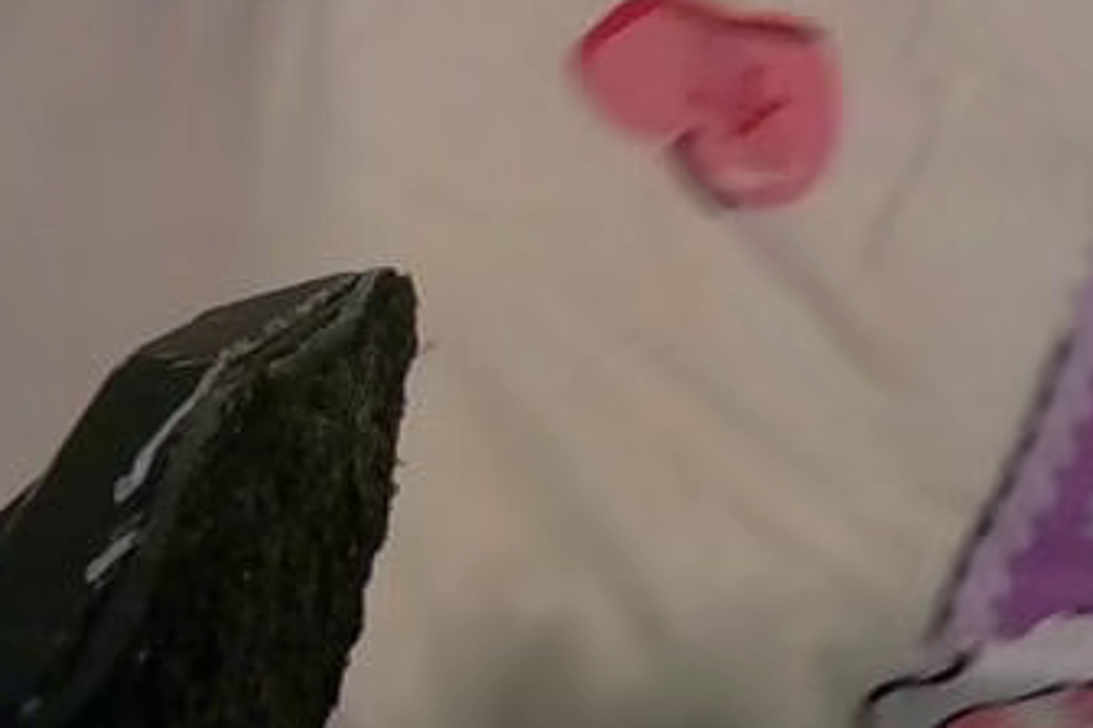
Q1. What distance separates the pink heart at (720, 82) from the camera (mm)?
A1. 349 mm

